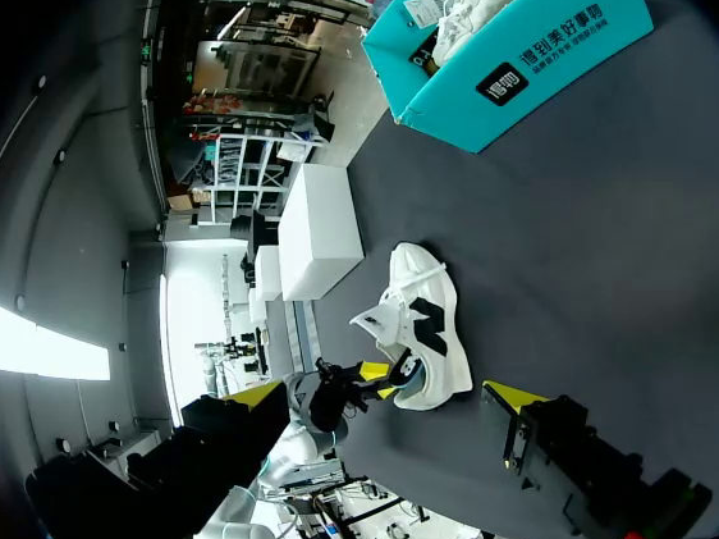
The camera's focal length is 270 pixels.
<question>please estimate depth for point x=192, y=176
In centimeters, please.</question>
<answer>Approx. 326.4cm</answer>
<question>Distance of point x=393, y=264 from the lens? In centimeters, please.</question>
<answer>Approx. 46.0cm</answer>
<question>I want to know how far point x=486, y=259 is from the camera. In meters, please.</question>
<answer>Approx. 0.362m</answer>
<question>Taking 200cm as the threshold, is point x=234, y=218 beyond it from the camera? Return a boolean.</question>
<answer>True</answer>
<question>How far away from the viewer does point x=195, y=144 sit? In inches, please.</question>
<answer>Approx. 105.6in</answer>
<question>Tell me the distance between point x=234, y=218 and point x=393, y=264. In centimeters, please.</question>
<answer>Approx. 476.5cm</answer>
